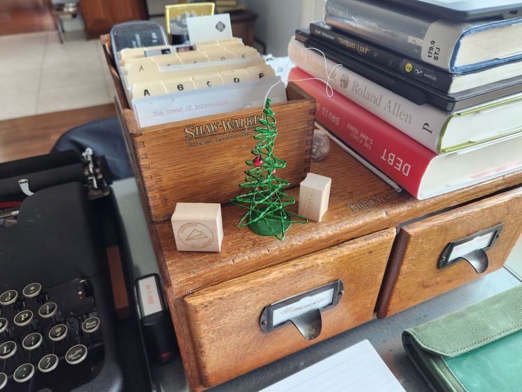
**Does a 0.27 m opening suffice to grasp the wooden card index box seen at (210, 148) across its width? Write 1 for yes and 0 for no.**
1

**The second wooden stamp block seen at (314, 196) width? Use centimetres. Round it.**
2 cm

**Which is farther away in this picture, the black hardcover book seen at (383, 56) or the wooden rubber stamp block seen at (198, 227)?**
the black hardcover book

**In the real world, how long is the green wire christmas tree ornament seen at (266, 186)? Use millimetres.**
103 mm

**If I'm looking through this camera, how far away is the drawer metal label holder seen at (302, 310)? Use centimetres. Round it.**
39 cm

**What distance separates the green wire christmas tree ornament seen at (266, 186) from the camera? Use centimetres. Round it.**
38 cm

